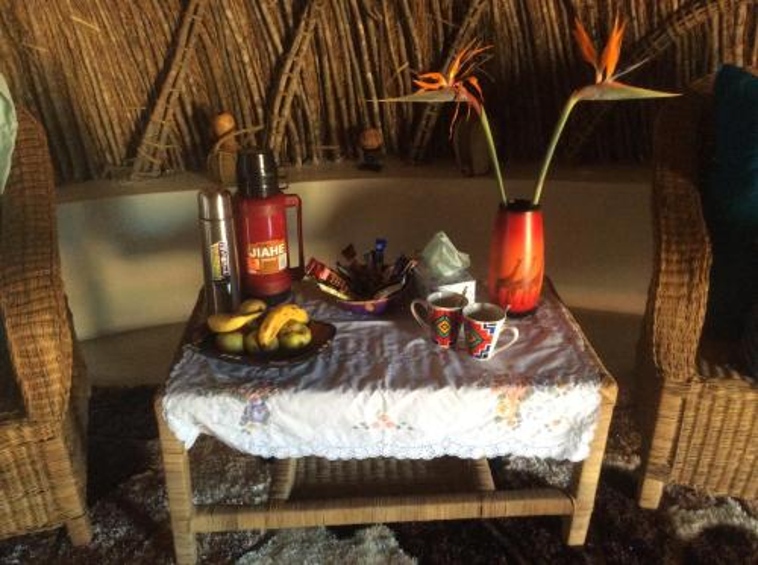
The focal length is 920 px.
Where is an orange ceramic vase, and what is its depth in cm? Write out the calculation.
Location: (517, 258)
Endpoints: (514, 314), (519, 200)
Apparent size = sqrt((519 - 514)^2 + (314 - 200)^2) = 114 px
Physical size ≈ 24.6 cm
Depth = focal length * physical size / apparent size = 920 * 24.6 / 114 = 198.5 cm
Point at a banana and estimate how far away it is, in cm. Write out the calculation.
Location: (229, 321)
Endpoints: (208, 324), (263, 314)
Apparent size = sqrt((263 - 208)^2 + (324 - 314)^2) = 56 px
Physical size ≈ 11.4 cm
Depth = focal length * physical size / apparent size = 920 * 11.4 / 56 = 187.3 cm
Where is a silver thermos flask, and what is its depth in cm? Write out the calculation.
Location: (219, 250)
Endpoints: (214, 188), (223, 311)
Apparent size = sqrt((223 - 214)^2 + (311 - 188)^2) = 123 px
Physical size ≈ 26.5 cm
Depth = focal length * physical size / apparent size = 920 * 26.5 / 123 = 198.2 cm
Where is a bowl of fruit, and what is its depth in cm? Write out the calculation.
Location: (264, 335)
Endpoints: (196, 341), (335, 332)
Apparent size = sqrt((335 - 196)^2 + (341 - 332)^2) = 139 px
Physical size ≈ 28.5 cm
Depth = focal length * physical size / apparent size = 920 * 28.5 / 139 = 188.6 cm
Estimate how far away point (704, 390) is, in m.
1.96
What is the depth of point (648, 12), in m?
2.64
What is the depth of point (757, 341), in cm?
193.6
